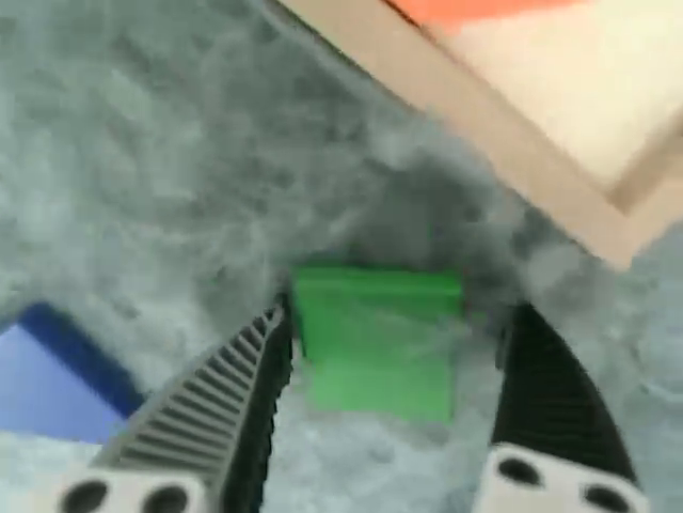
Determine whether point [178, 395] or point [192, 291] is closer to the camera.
point [178, 395]
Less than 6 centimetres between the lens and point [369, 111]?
no
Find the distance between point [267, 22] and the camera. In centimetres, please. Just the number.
8.9
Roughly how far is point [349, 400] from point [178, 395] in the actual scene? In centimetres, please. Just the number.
4.6
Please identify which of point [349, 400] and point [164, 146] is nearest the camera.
point [164, 146]
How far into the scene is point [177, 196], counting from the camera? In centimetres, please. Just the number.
10.3
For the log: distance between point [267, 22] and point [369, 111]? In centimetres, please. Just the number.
2.5
